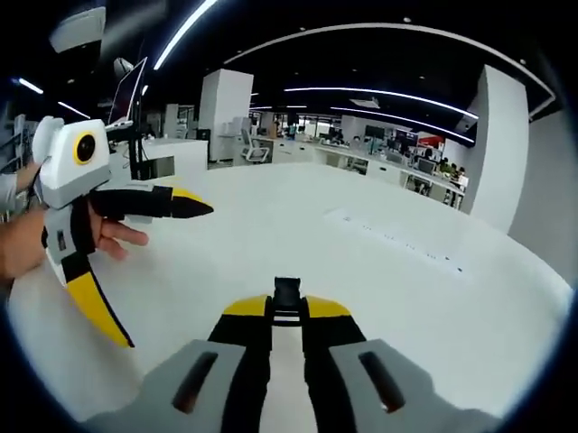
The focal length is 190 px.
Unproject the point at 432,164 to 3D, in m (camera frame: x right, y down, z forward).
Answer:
(2.888, -1.020, 2.922)

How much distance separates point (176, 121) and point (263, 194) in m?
5.838

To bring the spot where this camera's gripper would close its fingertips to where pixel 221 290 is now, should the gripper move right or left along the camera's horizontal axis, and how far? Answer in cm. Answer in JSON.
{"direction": "left", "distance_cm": 7.3}

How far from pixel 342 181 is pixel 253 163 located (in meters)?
2.788

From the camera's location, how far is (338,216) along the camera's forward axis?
346 millimetres

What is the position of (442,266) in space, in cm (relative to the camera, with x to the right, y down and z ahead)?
(23.6, 7.9, 21.3)

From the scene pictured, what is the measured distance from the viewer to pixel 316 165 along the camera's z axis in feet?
2.831

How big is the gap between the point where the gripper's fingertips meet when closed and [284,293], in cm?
1.4

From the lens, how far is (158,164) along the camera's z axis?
1.527 metres

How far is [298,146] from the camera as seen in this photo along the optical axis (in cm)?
261.9

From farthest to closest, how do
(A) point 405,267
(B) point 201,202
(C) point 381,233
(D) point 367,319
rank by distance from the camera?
(C) point 381,233
(A) point 405,267
(B) point 201,202
(D) point 367,319

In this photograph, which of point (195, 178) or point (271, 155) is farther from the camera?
point (271, 155)

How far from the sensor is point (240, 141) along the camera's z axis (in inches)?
133.85

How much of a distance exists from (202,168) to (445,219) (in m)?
2.064

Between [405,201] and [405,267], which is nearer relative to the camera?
[405,267]

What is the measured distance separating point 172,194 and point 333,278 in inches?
7.44

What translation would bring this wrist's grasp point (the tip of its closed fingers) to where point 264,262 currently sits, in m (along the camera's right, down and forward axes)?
(-0.038, -0.003, 0.076)

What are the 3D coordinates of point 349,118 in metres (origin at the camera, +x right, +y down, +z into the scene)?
(1.693, -2.697, 4.626)

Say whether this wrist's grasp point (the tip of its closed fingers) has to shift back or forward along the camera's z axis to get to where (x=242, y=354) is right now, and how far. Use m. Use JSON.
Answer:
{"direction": "back", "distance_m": 0.074}

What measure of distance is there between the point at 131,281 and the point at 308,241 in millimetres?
224

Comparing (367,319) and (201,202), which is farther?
(201,202)

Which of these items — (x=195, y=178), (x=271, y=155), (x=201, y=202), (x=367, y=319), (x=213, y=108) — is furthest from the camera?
(x=213, y=108)

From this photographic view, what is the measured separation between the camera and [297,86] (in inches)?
176.38

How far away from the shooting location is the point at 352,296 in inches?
6.61

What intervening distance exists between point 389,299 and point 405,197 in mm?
525

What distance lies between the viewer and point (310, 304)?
97mm

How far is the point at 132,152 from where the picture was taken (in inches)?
22.17
